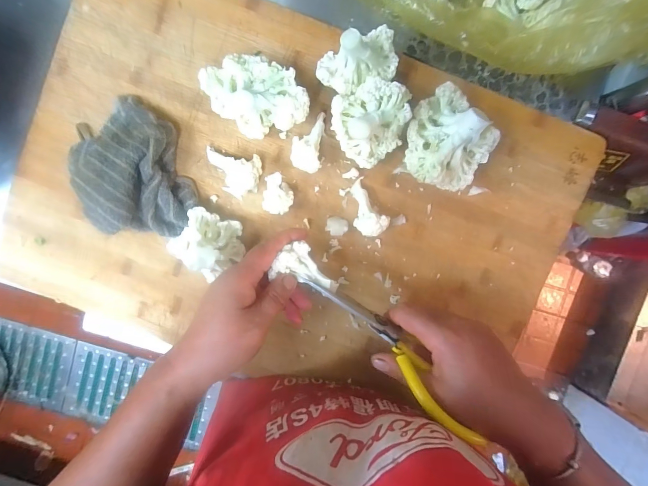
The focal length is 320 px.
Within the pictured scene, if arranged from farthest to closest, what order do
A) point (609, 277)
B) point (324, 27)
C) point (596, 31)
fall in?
point (609, 277) > point (324, 27) > point (596, 31)

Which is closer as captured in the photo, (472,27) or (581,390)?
(472,27)

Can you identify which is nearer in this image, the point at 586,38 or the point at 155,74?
the point at 586,38

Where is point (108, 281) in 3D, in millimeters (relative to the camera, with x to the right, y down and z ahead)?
(-246, 44, 368)

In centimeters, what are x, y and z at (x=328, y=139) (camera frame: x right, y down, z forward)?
(0.5, -11.5, 35.5)

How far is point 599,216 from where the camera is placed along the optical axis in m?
0.652

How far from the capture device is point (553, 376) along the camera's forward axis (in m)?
1.185

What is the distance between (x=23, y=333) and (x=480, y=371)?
5.080 ft

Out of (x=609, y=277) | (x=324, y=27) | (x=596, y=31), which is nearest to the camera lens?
(x=596, y=31)

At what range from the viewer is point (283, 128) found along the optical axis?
0.320 meters

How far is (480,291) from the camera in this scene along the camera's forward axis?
36.3 cm

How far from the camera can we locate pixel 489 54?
0.289m

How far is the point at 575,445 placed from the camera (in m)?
0.236

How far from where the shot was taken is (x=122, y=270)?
364 millimetres

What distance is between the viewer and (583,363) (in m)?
1.148

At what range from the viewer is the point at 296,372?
0.380 metres

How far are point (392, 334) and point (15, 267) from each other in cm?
42.6

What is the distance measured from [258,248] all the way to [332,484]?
0.179 meters

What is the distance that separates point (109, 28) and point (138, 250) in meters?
0.244

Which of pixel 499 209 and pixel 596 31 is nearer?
pixel 596 31

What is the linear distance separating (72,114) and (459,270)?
1.523ft

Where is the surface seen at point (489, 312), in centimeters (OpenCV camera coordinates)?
(18.5, 7.8, 36.2)

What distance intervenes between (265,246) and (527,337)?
1.282 meters
